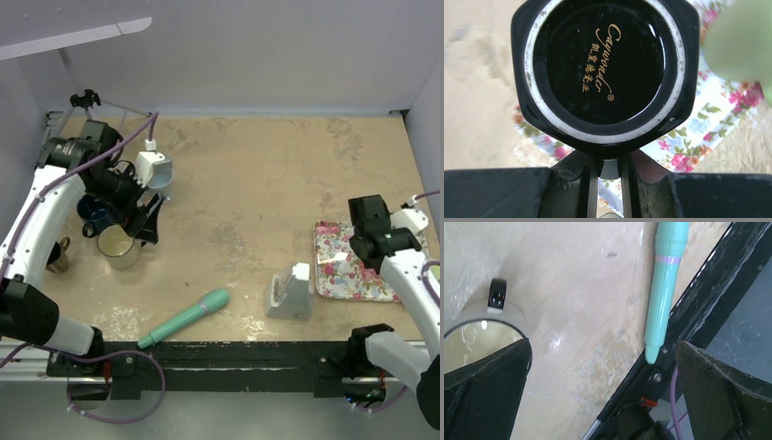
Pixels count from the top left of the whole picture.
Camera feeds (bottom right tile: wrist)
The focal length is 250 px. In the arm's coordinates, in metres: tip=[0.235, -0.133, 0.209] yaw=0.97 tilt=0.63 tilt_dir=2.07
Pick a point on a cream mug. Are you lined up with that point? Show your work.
Cream mug: at (479, 340)
Going straight down, the gripper lands at: (561, 281)
Gap right in the picture ≈ -0.108 m
Gap up in the picture ≈ -0.067 m
Picture right, in the arm's axes = (cos(yaw), sin(yaw)) = (cos(0.97), sin(0.97)) = (0.565, 0.825)
Picture up, in the arm's axes = (-sin(yaw), cos(yaw)) = (-0.825, 0.565)
Move = gap right × picture right + gap up × picture up = -0.108 × (0.565, 0.825) + (-0.067) × (-0.825, 0.565) = (-0.006, -0.127) m
New position = tip + move = (0.235, -0.133) + (-0.006, -0.127) = (0.229, -0.260) m
Length of the move = √((-0.006)² + (-0.127)²) = 0.127 m
Lined up (within 0.02 m)? 0.127 ≥ 0.02, so no
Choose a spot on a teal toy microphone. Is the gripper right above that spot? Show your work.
Teal toy microphone: at (664, 280)
Going straight down, the gripper lands at: (561, 281)
Gap right in the picture ≈ 0.141 m
Gap up in the picture ≈ 0.000 m
Picture right, in the arm's axes = (cos(yaw), sin(yaw)) = (cos(0.97), sin(0.97)) = (0.565, 0.825)
Picture up, in the arm's axes = (-sin(yaw), cos(yaw)) = (-0.825, 0.565)
Move = gap right × picture right + gap up × picture up = 0.141 × (0.565, 0.825) + 0.000 × (-0.825, 0.565) = (0.080, 0.116) m
New position = tip + move = (0.235, -0.133) + (0.080, 0.116) = (0.315, -0.017) m
Length of the move = √(0.080² + 0.116²) = 0.141 m
Lined up (within 0.02 m)? 0.141 ≥ 0.02, so no
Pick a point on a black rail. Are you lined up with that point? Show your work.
Black rail: at (725, 268)
Going straight down, the gripper lands at: (561, 281)
Gap right in the picture ≈ 0.277 m
Gap up in the picture ≈ 0.007 m
Picture right, in the arm's axes = (cos(yaw), sin(yaw)) = (cos(0.97), sin(0.97)) = (0.565, 0.825)
Picture up, in the arm's axes = (-sin(yaw), cos(yaw)) = (-0.825, 0.565)
Move = gap right × picture right + gap up × picture up = 0.277 × (0.565, 0.825) + 0.007 × (-0.825, 0.565) = (0.151, 0.232) m
New position = tip + move = (0.235, -0.133) + (0.151, 0.232) = (0.386, 0.099) m
Length of the move = √(0.151² + 0.232²) = 0.277 m
Lined up (within 0.02 m)? 0.277 ≥ 0.02, so no
